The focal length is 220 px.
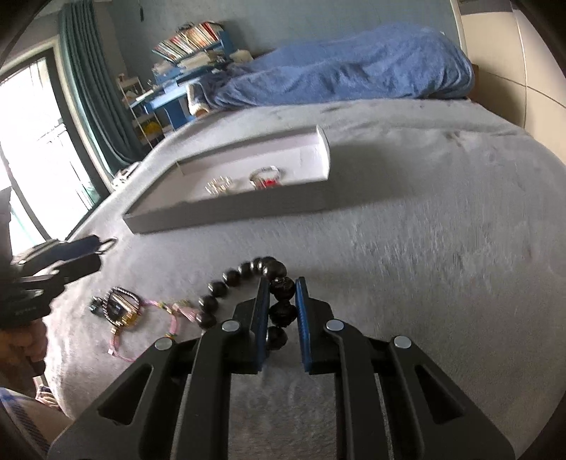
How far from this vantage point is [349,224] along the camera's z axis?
0.195 m

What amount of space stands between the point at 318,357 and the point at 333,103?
2.502ft

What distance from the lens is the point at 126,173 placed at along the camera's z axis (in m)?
1.457

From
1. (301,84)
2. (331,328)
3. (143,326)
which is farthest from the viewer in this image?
(301,84)

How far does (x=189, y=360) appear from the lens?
0.206 ft

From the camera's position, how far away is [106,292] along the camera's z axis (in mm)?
204

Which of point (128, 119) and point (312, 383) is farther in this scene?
point (128, 119)

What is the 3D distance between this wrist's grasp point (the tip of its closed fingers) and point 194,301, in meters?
0.087

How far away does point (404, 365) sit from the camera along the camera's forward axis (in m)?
0.052

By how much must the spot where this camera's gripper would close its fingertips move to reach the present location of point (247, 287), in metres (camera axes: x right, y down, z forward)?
(-0.028, 0.008, 0.041)

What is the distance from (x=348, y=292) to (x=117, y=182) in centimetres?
195.8

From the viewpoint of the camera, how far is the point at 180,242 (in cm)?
24.0

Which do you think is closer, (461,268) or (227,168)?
(461,268)

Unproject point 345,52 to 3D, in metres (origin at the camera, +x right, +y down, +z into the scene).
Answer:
(0.312, -0.861, 0.741)

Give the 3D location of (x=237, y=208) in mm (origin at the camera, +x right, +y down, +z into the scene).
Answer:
(-45, -25, 226)

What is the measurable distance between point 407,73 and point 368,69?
7.31 inches

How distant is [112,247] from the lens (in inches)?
11.10

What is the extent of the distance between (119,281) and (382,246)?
0.966ft

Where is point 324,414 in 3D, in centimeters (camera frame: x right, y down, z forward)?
(2.4, 9.8, 8.5)

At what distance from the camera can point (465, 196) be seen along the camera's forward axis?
0.580ft

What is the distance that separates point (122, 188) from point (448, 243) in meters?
0.698

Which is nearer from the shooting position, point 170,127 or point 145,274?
point 145,274

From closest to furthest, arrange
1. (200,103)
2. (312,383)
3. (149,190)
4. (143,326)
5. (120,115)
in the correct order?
(312,383)
(143,326)
(149,190)
(200,103)
(120,115)

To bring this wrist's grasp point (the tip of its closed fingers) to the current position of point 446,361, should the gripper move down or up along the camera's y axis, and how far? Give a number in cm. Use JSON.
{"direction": "down", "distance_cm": 4.1}

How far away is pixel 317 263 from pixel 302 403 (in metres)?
0.106

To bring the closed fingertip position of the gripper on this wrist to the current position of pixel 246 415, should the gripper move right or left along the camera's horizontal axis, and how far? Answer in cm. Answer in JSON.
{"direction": "left", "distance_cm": 2.1}

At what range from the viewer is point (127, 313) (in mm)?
168
